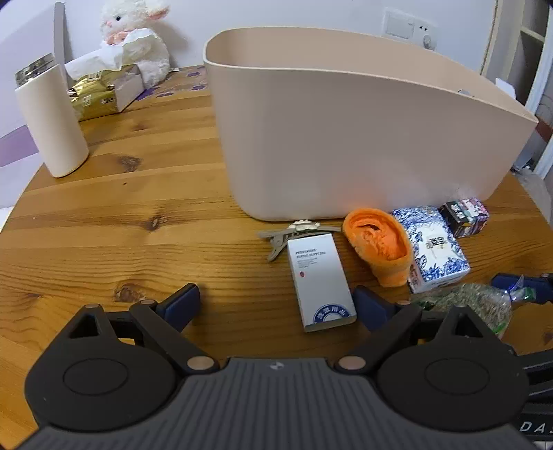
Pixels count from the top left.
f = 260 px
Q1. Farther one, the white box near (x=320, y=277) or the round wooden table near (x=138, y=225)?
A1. The round wooden table

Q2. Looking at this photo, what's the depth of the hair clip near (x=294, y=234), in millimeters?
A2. 180 mm

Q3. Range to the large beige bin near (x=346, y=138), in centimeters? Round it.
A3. 13 cm

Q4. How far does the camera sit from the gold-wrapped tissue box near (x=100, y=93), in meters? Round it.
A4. 0.32 m

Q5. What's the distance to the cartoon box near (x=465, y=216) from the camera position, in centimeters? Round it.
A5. 18 cm

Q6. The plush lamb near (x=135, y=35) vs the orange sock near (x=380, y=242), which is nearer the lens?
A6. The orange sock

